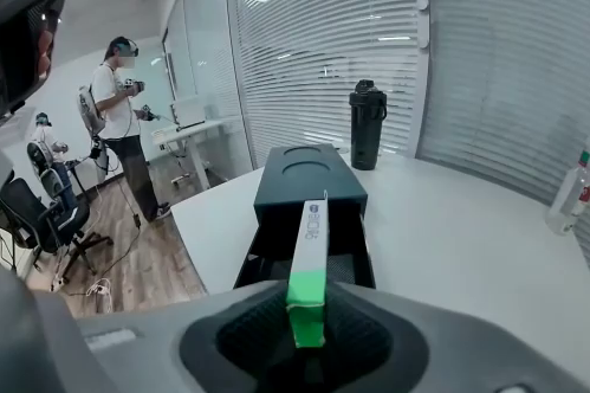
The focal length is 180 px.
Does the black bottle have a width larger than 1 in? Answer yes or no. yes
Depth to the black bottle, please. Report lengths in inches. about 15.1 in
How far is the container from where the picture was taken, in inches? about 11.3 in
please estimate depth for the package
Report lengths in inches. about 4.7 in
